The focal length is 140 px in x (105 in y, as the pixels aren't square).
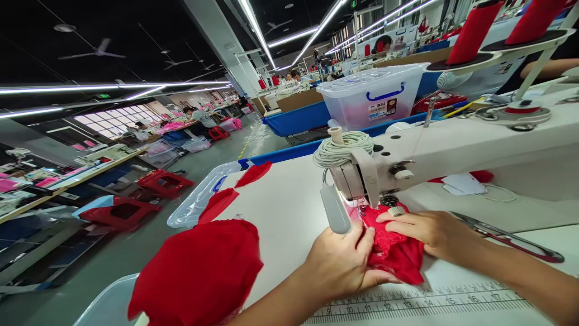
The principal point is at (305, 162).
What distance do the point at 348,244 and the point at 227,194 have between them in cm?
45.6

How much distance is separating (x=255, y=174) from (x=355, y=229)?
442 millimetres

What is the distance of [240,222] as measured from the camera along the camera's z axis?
1.161 ft

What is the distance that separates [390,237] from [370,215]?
3.12 inches

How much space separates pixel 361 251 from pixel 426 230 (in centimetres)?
10.1

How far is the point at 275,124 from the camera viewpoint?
1574mm

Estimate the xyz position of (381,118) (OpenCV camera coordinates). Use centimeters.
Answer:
(40.6, -30.9, 76.9)

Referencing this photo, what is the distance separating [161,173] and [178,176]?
14.68 inches

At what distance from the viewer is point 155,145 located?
5012mm

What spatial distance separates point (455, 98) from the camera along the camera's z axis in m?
1.469

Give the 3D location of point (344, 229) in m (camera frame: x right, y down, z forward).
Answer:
(0.045, 0.102, 0.165)

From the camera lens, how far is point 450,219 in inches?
8.19

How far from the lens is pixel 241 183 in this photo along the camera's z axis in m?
0.550

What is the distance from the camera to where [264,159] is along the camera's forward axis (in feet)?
2.450

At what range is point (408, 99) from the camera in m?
0.711

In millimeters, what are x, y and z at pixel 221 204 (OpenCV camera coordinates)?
(-281, 187, 479)

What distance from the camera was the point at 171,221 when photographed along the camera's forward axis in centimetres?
68.6
